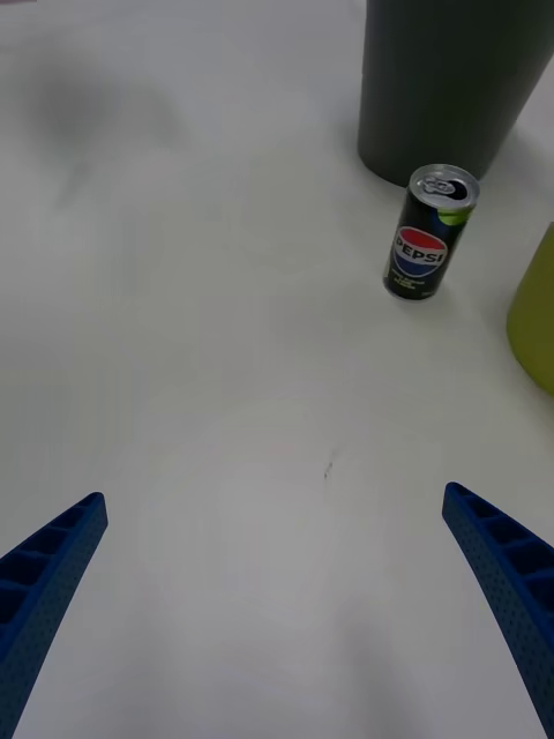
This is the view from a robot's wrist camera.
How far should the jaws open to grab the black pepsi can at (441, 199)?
47mm
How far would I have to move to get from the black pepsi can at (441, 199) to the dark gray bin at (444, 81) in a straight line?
149mm
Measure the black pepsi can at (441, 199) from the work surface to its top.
103mm
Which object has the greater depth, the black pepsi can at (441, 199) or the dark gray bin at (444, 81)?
the dark gray bin
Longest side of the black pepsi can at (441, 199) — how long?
110mm
